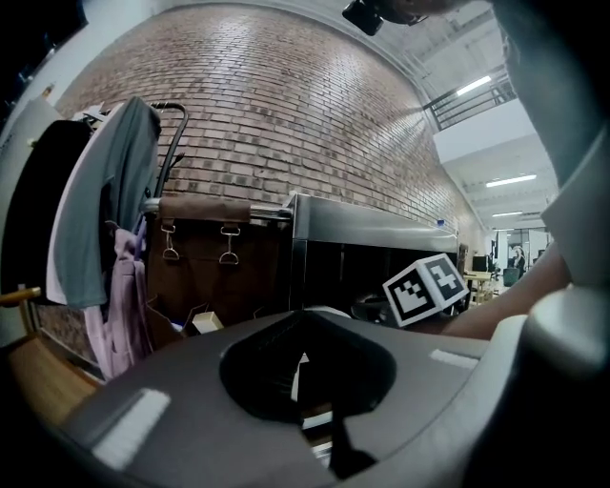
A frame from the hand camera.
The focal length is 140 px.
From the lens, the point at (245, 217) is about 21 centimetres away.
A string stretched from the point at (360, 115) to the point at (199, 184) would measure 134 centimetres.
As the crow flies, the point at (306, 181) to the point at (229, 116) is 58 centimetres.
Comparing how far the point at (199, 184) and the point at (369, 162) are from the camera, the nearer is the point at (199, 184).
Judging by eye, the point at (360, 115) is 97 centimetres from the camera.
The camera is separated from the point at (272, 203) by 68 centimetres.
From the viewpoint of this photo, the point at (306, 181) is 75 centimetres away.
Going straight from the point at (272, 203) to the point at (369, 162) covers 81 centimetres.
